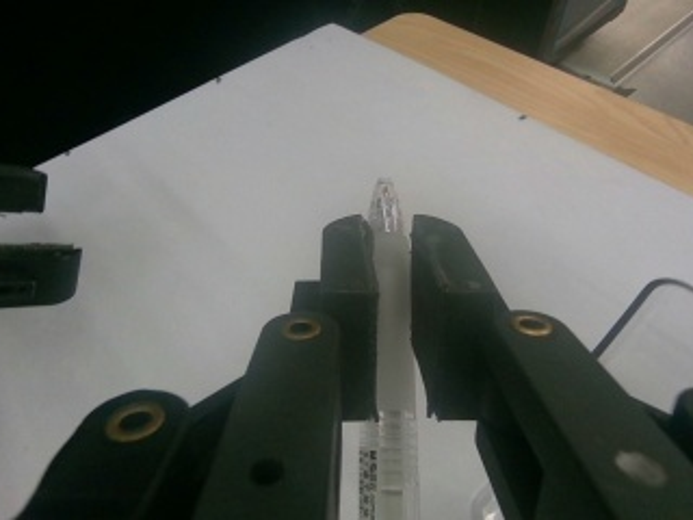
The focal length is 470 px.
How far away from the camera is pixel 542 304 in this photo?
23.6cm

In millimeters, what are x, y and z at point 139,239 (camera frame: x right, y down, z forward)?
(-120, -12, 276)

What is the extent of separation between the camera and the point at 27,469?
0.650 feet

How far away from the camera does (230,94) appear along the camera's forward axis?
36.4cm

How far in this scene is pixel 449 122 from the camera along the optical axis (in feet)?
1.084

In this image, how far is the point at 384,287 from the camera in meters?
0.096

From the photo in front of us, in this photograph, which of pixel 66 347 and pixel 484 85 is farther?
pixel 484 85

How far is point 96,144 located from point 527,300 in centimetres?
30.2

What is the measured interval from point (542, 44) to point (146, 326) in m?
1.414

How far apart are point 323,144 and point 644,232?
0.204m

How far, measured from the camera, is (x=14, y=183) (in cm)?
23.6

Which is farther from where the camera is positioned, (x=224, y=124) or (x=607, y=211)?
(x=224, y=124)

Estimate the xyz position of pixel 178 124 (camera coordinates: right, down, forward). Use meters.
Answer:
(-0.122, -0.098, 0.343)

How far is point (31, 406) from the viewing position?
215mm

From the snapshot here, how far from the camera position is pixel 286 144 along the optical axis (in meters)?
0.324

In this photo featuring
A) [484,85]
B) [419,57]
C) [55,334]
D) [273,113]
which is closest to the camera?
[55,334]

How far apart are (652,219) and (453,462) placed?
186 mm
